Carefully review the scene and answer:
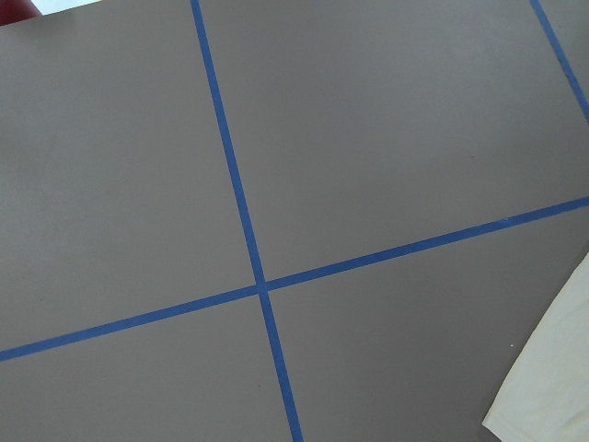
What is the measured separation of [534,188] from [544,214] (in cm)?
3.0

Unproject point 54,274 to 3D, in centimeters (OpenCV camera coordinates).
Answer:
(-25.5, 5.4, 45.3)

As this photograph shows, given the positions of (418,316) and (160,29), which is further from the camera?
(160,29)

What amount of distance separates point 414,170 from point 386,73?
0.123 m

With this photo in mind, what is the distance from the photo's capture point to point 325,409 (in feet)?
1.355

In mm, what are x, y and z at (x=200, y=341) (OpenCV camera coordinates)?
(-96, 119, 432)

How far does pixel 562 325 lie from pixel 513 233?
0.101 metres

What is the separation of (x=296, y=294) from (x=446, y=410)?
0.593 feet

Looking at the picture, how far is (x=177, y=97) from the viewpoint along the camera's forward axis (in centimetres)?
50.0

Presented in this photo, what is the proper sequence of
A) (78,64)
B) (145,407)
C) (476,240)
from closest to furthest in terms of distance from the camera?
(145,407) < (476,240) < (78,64)

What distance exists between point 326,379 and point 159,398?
0.164 metres

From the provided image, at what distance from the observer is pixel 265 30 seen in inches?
20.36

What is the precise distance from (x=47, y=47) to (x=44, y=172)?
0.165 metres

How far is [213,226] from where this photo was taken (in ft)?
1.510

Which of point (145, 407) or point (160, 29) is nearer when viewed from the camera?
point (145, 407)

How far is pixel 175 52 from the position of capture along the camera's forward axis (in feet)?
1.687

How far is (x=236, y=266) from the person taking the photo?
0.449 m

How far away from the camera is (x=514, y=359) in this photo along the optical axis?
0.418m

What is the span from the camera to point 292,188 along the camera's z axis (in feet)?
1.536

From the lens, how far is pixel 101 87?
1.661 ft

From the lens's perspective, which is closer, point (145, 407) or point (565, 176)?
point (145, 407)

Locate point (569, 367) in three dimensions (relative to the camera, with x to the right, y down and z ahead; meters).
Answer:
(0.265, 0.140, 0.412)

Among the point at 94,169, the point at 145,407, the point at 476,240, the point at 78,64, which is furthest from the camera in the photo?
the point at 78,64
